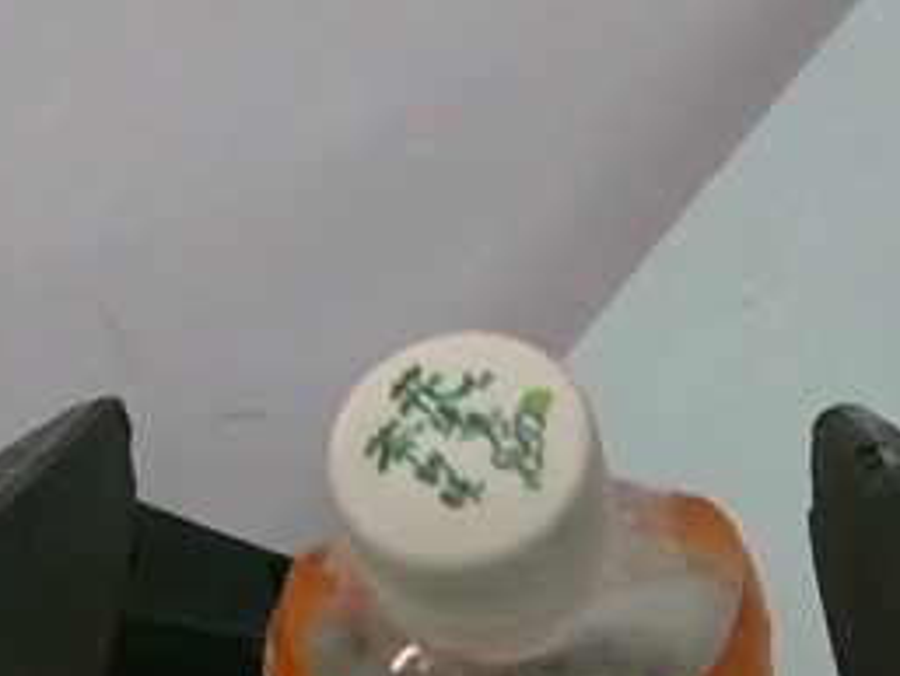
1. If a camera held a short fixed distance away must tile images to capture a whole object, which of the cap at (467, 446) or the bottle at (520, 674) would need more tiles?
The bottle.
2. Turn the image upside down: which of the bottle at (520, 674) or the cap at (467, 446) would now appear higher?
The bottle.
